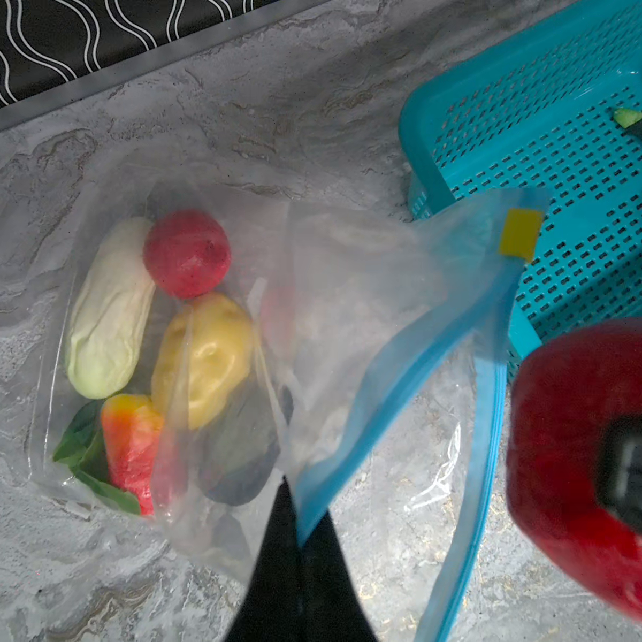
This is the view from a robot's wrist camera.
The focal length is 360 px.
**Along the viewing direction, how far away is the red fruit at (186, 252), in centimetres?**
25.9 cm

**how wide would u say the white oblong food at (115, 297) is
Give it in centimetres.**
5.3 cm

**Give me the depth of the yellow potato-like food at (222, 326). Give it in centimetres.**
25.5 cm

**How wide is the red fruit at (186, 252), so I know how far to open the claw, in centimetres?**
6.1 cm

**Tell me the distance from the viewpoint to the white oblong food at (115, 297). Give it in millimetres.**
254 mm

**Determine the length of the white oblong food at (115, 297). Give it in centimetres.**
12.7 cm

